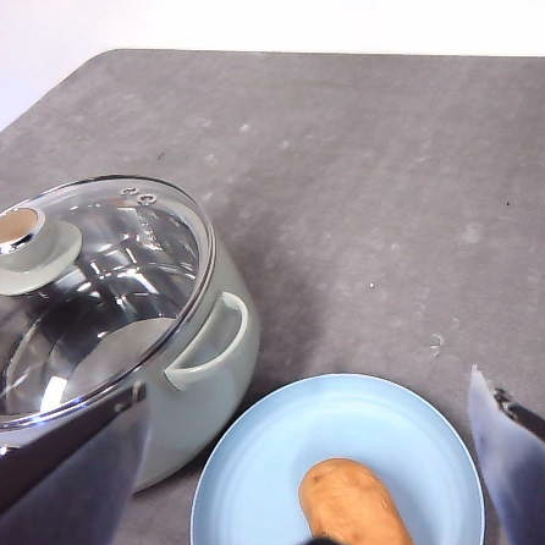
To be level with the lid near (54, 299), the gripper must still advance 13.6 inches.
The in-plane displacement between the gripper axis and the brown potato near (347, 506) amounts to 0.8 inches right and 6.7 inches down.
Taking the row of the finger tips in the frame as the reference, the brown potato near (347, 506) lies below it.
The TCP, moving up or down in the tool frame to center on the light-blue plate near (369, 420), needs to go 6.9 inches down.
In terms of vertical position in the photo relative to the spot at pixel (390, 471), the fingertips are further up.
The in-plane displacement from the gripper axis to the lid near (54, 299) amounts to 9.1 inches left and 4.5 inches down.
